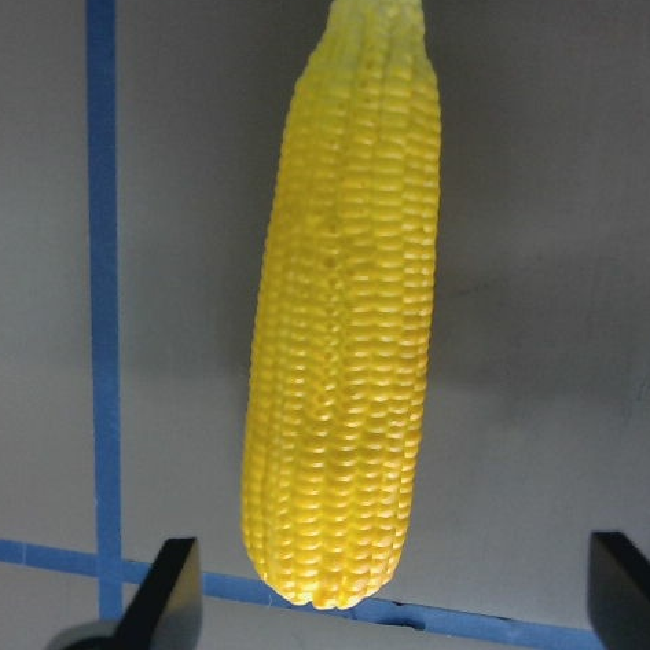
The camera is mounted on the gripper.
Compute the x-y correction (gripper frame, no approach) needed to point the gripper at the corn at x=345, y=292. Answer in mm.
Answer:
Move the gripper 11 millimetres to the left and 65 millimetres up.
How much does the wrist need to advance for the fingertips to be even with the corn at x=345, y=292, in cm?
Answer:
Still 0.5 centimetres.
